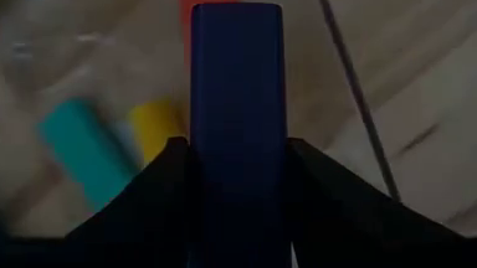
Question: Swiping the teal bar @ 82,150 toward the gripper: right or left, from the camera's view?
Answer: right

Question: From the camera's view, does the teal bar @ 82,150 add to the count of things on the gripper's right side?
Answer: no

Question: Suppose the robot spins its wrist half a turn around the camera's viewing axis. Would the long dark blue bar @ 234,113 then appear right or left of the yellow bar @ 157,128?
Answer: left

